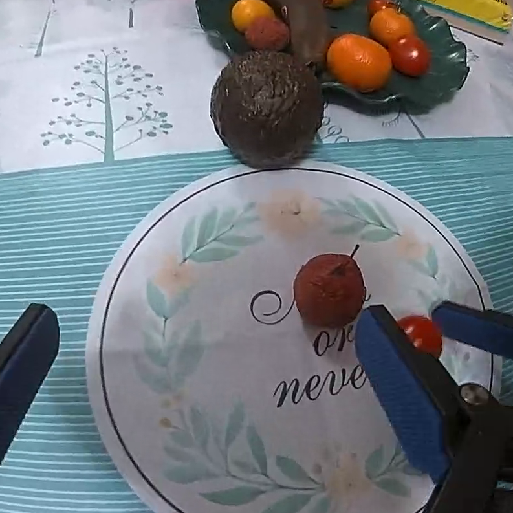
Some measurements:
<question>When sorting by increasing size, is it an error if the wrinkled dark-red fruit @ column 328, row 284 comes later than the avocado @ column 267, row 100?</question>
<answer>yes</answer>
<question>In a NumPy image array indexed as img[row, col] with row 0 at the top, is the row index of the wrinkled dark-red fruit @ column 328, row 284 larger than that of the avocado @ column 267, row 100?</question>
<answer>yes</answer>
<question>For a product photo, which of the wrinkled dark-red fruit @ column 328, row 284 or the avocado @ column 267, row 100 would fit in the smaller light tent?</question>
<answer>the wrinkled dark-red fruit</answer>
